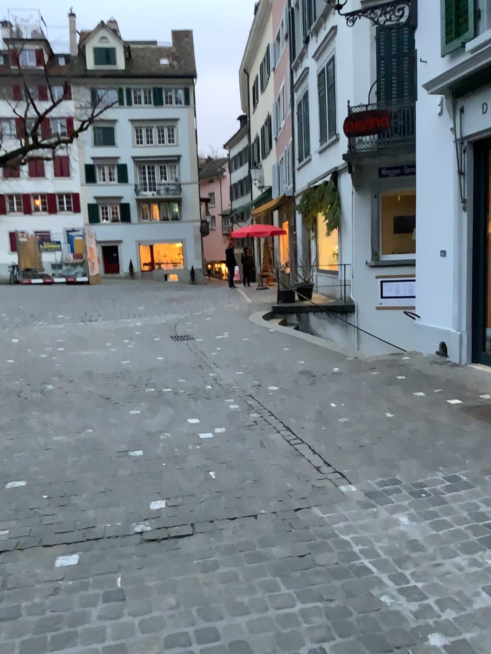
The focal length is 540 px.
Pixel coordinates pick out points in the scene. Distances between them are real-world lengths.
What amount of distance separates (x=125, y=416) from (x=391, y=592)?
2882mm

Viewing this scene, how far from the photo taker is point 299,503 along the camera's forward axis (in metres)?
2.92

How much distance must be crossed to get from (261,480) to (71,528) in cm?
111

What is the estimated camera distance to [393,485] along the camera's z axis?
3100 millimetres

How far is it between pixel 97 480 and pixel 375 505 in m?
1.62

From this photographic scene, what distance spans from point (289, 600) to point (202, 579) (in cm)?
37

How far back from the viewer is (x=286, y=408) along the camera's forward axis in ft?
15.3

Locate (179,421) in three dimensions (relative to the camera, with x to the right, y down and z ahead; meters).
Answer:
(-0.53, 0.82, 4.39)

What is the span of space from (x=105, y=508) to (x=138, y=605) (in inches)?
34.9

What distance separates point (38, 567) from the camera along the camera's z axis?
7.63 feet

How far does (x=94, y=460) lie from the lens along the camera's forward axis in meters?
3.59

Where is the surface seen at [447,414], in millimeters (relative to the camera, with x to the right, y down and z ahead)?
(1597, 740, 4266)

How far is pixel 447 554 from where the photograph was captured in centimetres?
237

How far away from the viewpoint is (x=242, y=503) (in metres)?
2.93

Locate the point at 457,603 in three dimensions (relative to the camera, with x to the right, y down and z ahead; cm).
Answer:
(81, 107, 205)

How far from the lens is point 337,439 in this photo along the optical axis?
3904 mm

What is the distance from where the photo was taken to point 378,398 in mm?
4816
